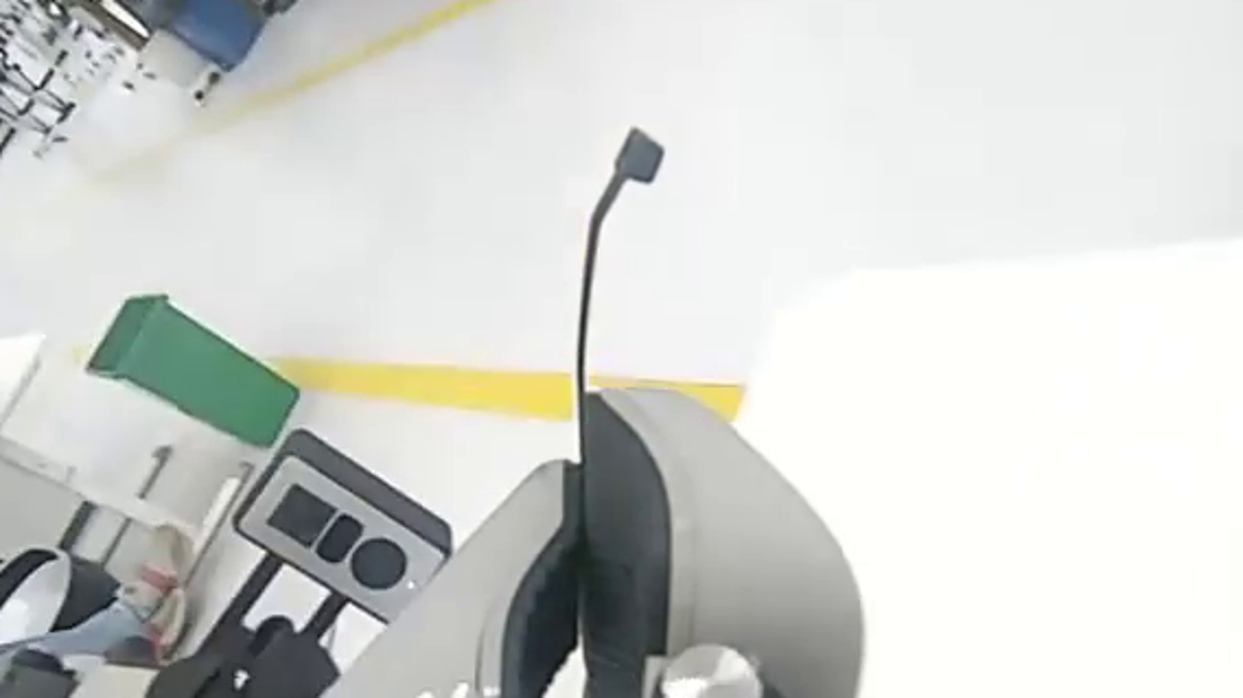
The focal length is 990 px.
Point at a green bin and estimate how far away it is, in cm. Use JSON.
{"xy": [156, 346], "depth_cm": 242.9}
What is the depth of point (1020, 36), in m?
1.57
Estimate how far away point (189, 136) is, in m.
4.91
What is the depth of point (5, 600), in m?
2.70
